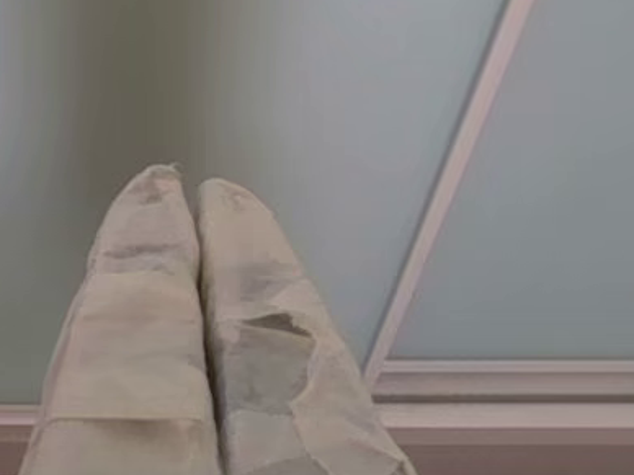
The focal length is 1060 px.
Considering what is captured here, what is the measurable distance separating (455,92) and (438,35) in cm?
4.1

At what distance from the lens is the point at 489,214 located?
24.57 inches

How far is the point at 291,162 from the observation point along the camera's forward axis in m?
0.564

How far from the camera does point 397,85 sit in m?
0.527

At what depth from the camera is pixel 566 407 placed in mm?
835

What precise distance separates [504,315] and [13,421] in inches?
13.76

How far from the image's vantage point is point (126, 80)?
499 millimetres

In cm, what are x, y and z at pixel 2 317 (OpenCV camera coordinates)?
(-19.9, 5.1, 64.6)

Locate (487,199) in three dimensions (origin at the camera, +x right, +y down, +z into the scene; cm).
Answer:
(8.8, -2.0, 61.2)

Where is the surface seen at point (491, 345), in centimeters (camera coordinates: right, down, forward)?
(11.1, 7.3, 75.0)

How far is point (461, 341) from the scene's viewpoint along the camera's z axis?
29.11 inches

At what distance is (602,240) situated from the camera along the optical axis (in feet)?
2.173

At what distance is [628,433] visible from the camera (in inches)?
34.13

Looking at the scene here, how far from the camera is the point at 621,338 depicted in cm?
76.5
